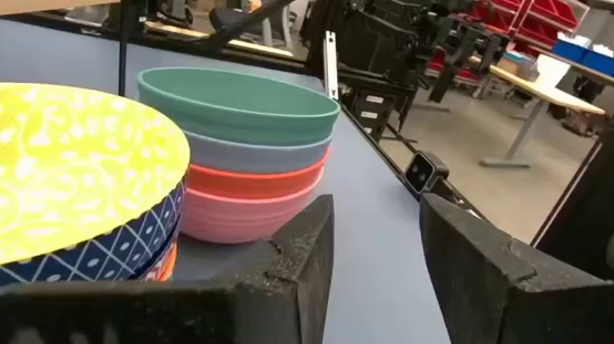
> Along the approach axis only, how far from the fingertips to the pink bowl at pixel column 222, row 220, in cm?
13.1
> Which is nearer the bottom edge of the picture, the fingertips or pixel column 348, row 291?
pixel column 348, row 291
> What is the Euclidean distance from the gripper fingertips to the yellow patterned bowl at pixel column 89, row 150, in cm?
16.3
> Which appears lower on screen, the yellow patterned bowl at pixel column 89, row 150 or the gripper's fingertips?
the gripper's fingertips
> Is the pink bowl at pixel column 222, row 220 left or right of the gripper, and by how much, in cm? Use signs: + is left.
10.0
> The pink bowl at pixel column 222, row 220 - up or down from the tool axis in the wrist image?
down
